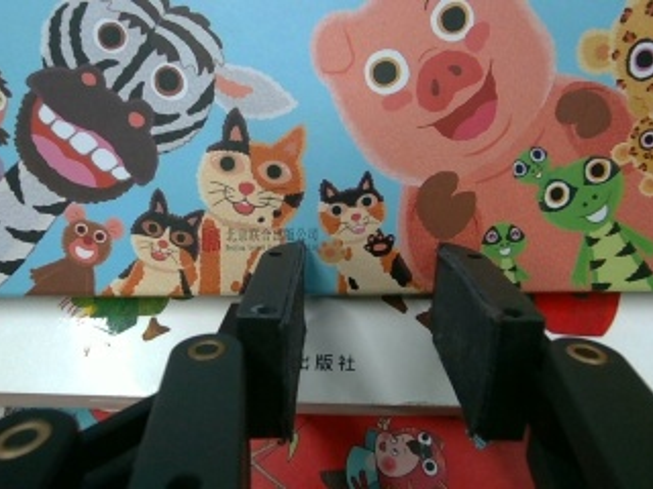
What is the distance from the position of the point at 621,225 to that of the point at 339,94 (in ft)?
0.215

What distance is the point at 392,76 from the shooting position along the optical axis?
0.089m

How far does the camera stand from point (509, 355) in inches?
2.55

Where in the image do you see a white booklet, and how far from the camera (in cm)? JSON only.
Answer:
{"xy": [78, 357], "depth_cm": 10.5}

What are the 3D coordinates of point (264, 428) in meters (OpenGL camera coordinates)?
(-0.010, -0.030, -0.071)

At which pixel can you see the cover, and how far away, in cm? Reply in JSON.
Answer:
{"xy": [354, 123], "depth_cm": 9.1}

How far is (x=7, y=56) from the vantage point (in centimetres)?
9.0

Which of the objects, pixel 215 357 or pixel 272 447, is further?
pixel 272 447

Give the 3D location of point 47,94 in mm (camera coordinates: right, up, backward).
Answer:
(-58, 31, -92)

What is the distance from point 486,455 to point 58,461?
0.310 feet

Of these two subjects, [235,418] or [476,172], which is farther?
[476,172]

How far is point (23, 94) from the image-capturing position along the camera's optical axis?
0.092 metres

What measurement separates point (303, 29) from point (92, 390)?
0.300 ft

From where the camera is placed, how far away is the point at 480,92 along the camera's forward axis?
9.0 centimetres

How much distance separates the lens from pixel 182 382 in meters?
0.056

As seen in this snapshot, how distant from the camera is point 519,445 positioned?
0.107 m

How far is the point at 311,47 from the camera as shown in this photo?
0.290 feet

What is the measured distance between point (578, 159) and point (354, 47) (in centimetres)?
5.2
